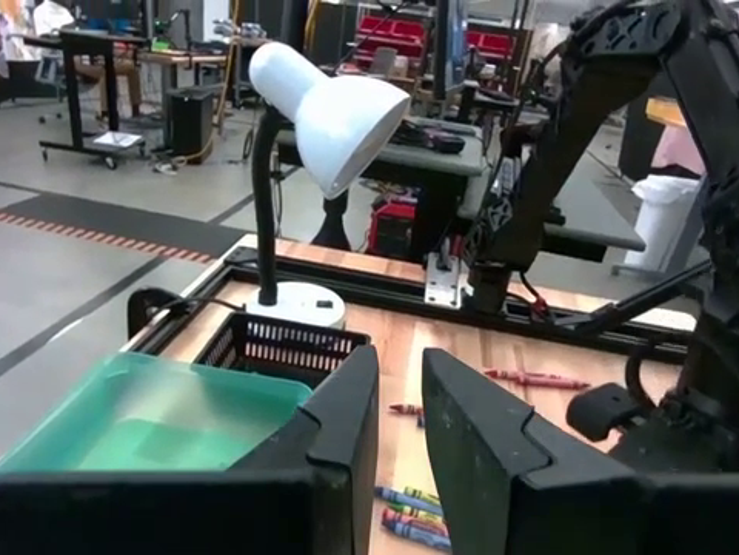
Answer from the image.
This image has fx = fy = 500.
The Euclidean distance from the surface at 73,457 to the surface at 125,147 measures 411.9 centimeters.
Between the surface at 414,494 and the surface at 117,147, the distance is 424.7 centimeters.
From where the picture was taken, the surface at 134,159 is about 416.4 centimeters away.
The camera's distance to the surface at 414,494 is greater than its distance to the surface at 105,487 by 37.9 centimeters.
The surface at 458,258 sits 84.8 centimeters from the camera.
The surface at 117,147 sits 392.5 centimeters from the camera.
